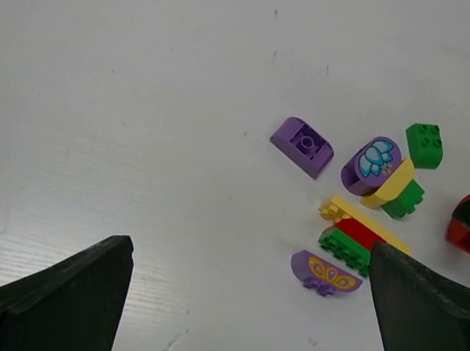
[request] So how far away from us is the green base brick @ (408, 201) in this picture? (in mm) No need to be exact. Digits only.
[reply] 443
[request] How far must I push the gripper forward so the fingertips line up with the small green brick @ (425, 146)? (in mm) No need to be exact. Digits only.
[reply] 274
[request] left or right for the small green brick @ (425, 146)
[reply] right
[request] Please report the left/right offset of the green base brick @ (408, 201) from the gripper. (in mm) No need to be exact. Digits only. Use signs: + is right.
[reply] 148
